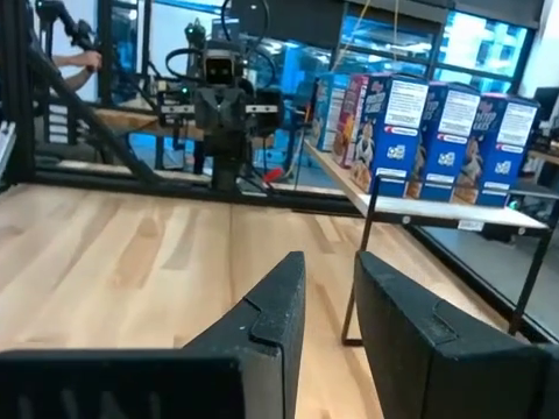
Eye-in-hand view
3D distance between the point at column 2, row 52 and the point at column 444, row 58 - 413 cm
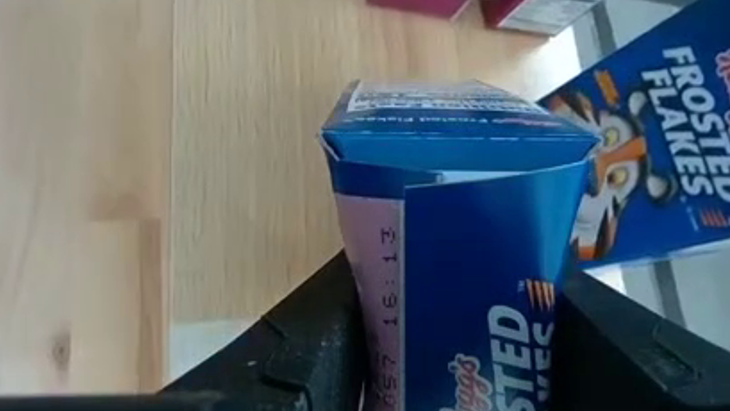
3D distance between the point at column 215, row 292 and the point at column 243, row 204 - 3 cm
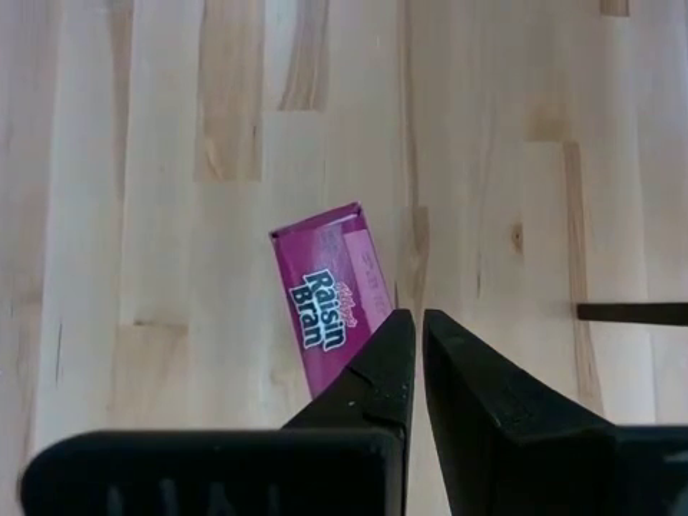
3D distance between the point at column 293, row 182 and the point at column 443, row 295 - 12 cm
